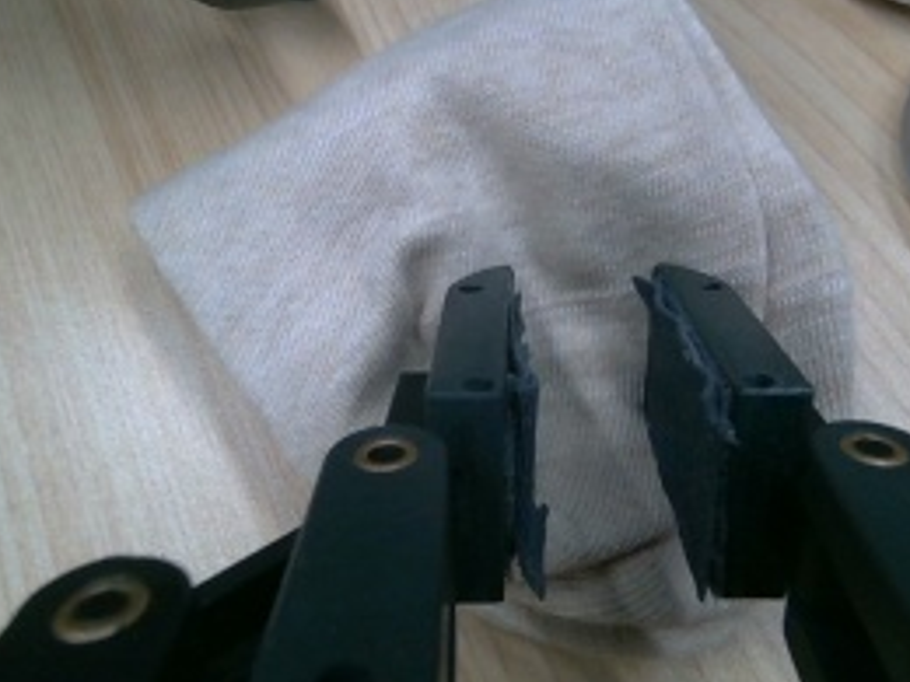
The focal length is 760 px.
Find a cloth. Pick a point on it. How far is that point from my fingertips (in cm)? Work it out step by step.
Where the fingertips would meet: pixel (577, 324), depth ~ 11.2 cm
Cloth: pixel (547, 145), depth ~ 9.7 cm
Forward = object depth - fingertip depth = 9.7 - 11.2 = -1.5 cm
Right of the fingertips ~ -0.5 cm
Down from the fingertips ~ -2.4 cm
Straight-line distance = sqrt(forward**2 + right**2 + down**2) = sqrt((-1.5)**2 + (-0.5)**2 + (-2.4)**2) = 2.9 cm
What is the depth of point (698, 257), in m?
0.095
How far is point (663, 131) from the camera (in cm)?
9.5
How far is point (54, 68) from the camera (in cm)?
14.6
